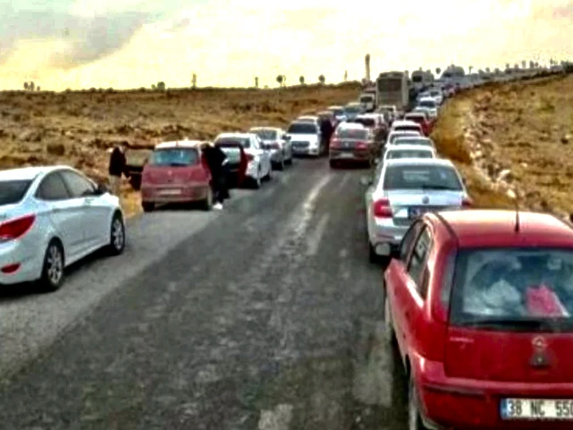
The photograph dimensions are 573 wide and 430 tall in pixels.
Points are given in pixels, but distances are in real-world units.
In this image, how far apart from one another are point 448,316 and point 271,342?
3420 mm

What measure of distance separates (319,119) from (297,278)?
107ft

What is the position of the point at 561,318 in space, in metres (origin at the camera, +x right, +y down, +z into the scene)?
(1.73, 0.65, 5.01)

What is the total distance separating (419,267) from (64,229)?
21.2 feet

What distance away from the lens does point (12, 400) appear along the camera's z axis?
6.71 metres

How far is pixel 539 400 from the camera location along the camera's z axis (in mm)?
4916

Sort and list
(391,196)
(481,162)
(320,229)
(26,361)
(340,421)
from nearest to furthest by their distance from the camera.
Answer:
(340,421) < (26,361) < (391,196) < (320,229) < (481,162)

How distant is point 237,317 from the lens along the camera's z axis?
30.2ft

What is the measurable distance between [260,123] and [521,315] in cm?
5724

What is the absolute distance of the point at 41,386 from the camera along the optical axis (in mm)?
7013

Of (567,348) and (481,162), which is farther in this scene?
(481,162)

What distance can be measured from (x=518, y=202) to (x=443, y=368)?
1559 centimetres

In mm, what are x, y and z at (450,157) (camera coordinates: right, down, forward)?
(6278, -2220, 30528)

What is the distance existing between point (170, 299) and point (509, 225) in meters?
5.39

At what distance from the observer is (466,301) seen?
5.15 meters

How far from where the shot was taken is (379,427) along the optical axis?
608 centimetres

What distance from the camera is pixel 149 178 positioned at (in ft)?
61.4

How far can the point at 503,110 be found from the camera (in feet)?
220

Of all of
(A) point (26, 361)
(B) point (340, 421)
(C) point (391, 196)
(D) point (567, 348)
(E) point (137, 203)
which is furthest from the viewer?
(E) point (137, 203)

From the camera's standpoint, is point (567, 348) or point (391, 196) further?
point (391, 196)

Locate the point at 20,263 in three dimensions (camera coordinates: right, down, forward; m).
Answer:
(-3.26, 0.59, 9.94)

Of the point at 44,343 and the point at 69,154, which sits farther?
the point at 69,154

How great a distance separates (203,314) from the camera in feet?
30.6
